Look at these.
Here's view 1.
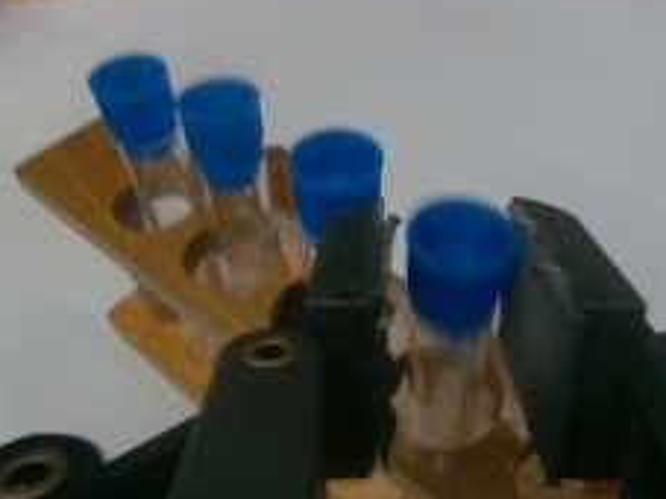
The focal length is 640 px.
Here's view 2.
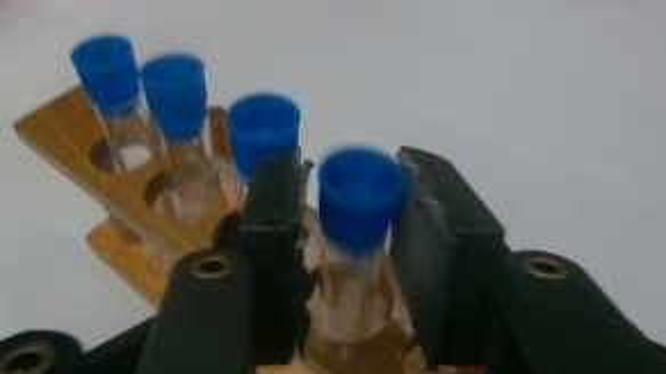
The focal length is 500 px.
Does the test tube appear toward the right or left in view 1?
left
